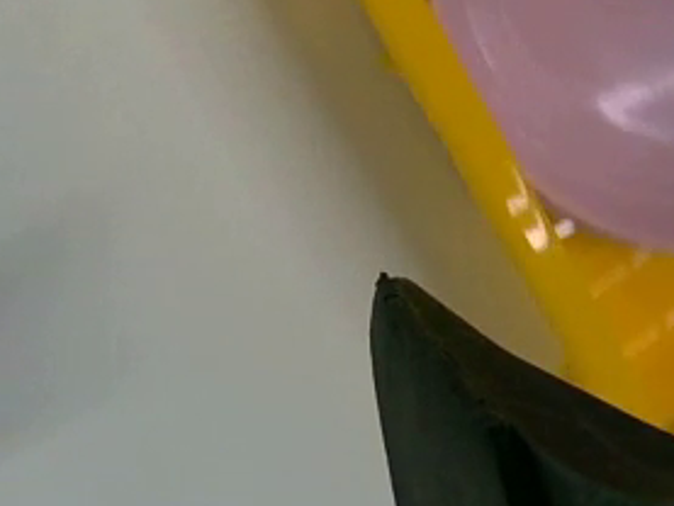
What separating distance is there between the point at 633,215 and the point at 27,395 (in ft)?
0.626

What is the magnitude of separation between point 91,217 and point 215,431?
0.082 meters

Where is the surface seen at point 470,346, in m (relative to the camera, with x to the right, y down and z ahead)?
(0.015, 0.011, 0.114)

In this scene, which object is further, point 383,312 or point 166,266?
point 166,266

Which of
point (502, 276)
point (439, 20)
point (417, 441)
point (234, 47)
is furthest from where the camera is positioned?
point (502, 276)

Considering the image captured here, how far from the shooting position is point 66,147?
0.893 ft

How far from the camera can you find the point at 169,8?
269 mm

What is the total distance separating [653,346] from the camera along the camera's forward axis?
34.3 centimetres

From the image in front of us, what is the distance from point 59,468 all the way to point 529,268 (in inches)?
6.18

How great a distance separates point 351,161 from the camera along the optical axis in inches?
11.72

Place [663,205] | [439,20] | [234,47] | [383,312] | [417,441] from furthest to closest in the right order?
[663,205], [234,47], [439,20], [383,312], [417,441]

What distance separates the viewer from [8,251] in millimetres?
276

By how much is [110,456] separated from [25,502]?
31 millimetres

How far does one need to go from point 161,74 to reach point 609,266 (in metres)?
0.160

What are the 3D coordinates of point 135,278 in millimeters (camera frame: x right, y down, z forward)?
(-62, 8, 289)

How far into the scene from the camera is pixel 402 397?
0.419 ft

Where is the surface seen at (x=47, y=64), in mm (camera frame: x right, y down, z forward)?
(-83, -54, 264)

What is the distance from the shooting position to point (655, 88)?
0.985ft

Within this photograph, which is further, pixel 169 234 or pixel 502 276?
pixel 502 276

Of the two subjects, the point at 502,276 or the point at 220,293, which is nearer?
the point at 220,293

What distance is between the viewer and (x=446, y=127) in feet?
0.797

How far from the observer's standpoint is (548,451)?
0.083 m

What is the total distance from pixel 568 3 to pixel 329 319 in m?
0.121
